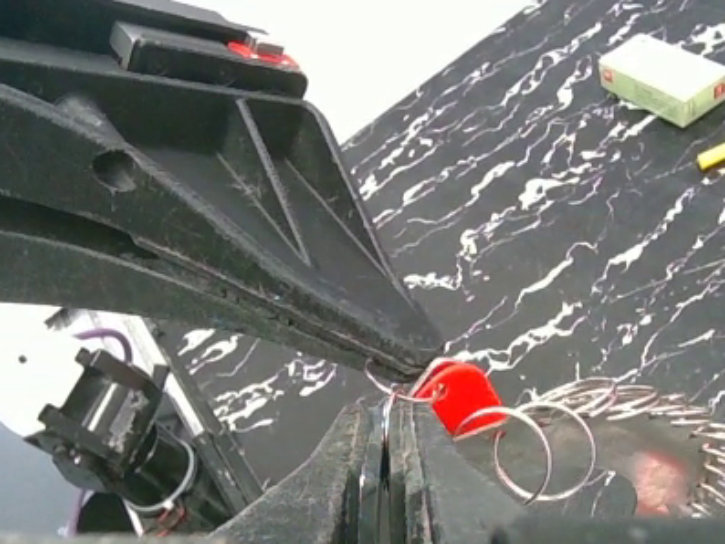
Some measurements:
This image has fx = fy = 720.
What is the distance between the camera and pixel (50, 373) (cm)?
Around 49.6 cm
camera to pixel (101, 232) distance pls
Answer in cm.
Around 15.9 cm
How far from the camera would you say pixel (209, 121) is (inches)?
Around 7.0 in
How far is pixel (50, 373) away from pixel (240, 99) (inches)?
Around 15.0 in
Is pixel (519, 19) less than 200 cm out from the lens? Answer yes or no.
Yes
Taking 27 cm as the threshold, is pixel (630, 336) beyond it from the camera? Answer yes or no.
Yes
